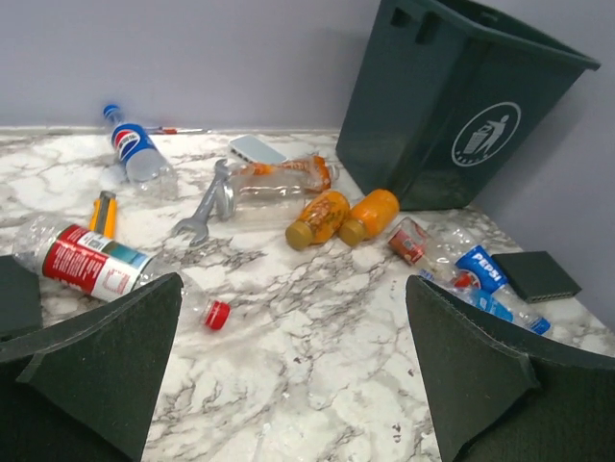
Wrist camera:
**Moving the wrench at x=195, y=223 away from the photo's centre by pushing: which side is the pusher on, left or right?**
Right

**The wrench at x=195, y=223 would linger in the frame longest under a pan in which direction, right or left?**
Left

